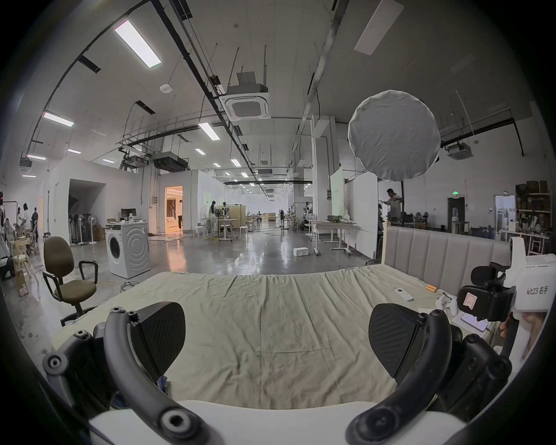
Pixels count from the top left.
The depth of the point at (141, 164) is 5.44 m.
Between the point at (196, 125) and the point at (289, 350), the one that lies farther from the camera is the point at (196, 125).
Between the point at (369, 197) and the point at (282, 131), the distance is 5.87 m.
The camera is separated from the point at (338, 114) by 5.54 m.
